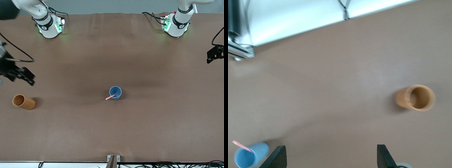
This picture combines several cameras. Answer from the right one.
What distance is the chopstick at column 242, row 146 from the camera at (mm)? 537 millimeters.
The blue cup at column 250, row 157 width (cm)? 7 centimeters.
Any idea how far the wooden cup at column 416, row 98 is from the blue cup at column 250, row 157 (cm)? 66 centimeters.
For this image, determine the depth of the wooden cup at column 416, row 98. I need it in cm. 57 centimeters.
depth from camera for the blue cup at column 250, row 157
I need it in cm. 58 centimeters.
